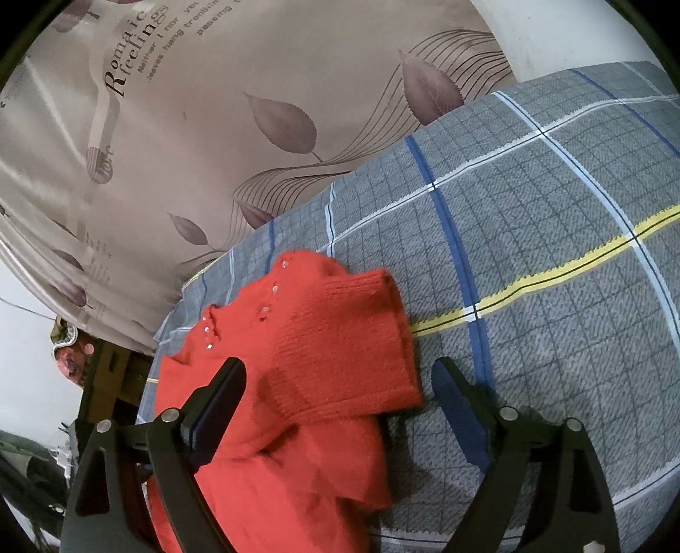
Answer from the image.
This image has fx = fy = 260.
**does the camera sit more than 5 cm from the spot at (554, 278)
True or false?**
True

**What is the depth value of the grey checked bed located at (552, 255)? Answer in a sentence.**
It's about 9.7 cm away.

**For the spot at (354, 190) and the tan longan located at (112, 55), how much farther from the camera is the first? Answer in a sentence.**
No tan longan in view, so I can't say.

